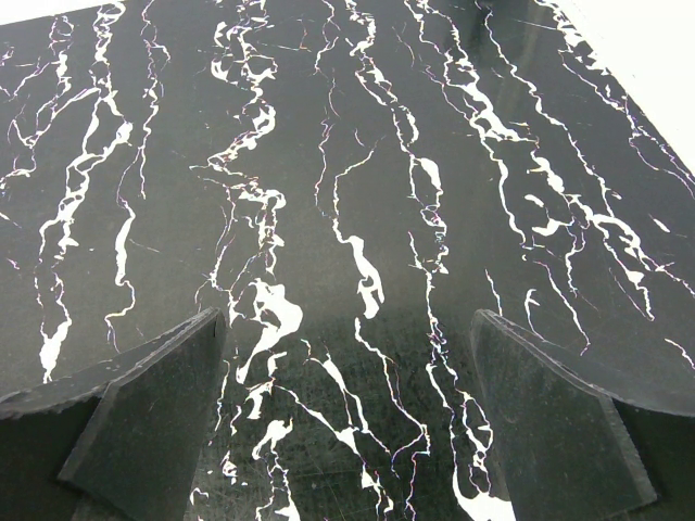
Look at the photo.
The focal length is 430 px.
1. Compare the depth of the spot at [217, 70] and the spot at [245, 337]; which is closer to the camera?
spot at [245, 337]
2. If I drew a straight line from the spot at [565, 237] to the spot at [395, 216], how long would it be, in centimetres? No need to be exact. Digits only.
10
3. What's the camera depth reading for the spot at [626, 284], in centimetres? No need to be exact. Digits only.
22
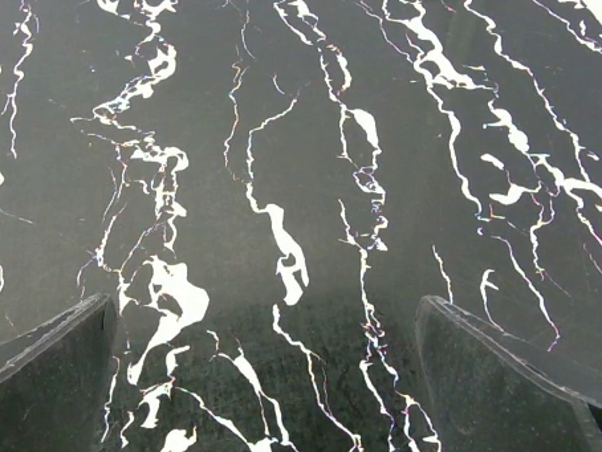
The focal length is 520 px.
4. Compare the depth of the spot at [503, 98] and the spot at [411, 369]; which is closer to the camera?
spot at [411, 369]
5. If I drew a straight line from the spot at [411, 369] to the spot at [540, 244], how long would it be, in centimetres? No need to be exact. Digits only.
8
6. What's the camera depth reading for the spot at [232, 358], in centimetres? No need to be exact. Digits only.
21
